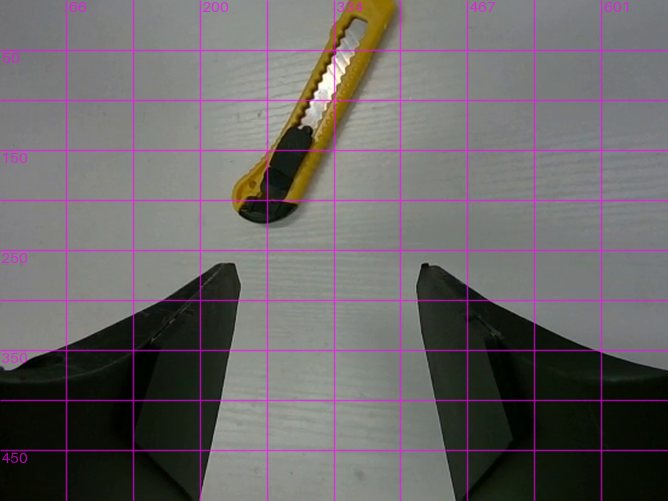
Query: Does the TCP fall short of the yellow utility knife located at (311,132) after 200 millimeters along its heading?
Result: No.
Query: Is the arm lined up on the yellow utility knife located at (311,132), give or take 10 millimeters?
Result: No.
